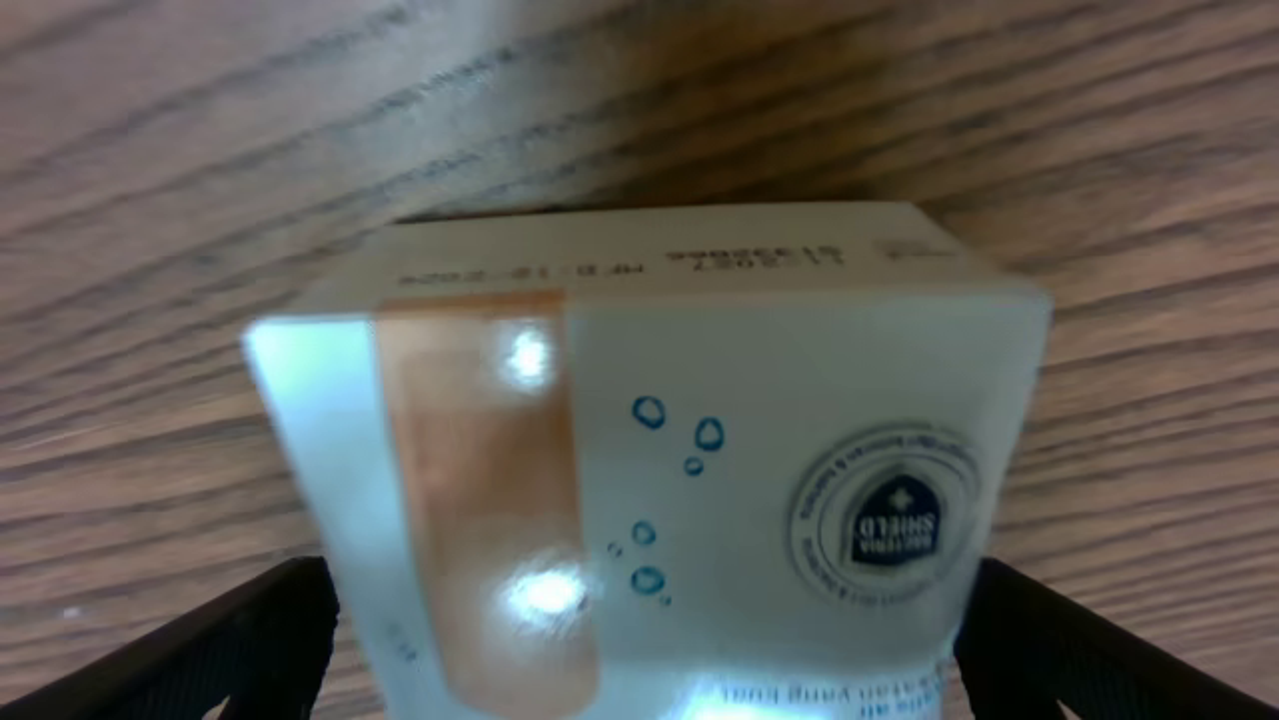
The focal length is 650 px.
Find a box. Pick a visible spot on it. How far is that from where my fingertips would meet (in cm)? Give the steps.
Where the fingertips would meet: pixel (632, 595), depth ≈ 9.5 cm
Box: pixel (646, 421), depth ≈ 6.5 cm
Ahead = object depth - fingertip depth = 6.5 - 9.5 = -3.0 cm
Right of the fingertips ≈ 0.1 cm
Down from the fingertips ≈ -2.8 cm
Total distance = sqrt(ahead^2 + right^2 + down^2) = sqrt((-3.0)^2 + 0.1^2 + (-2.8)^2) = 4.1 cm
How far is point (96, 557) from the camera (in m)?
0.119
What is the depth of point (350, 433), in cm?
6.7
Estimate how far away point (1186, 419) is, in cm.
11.2
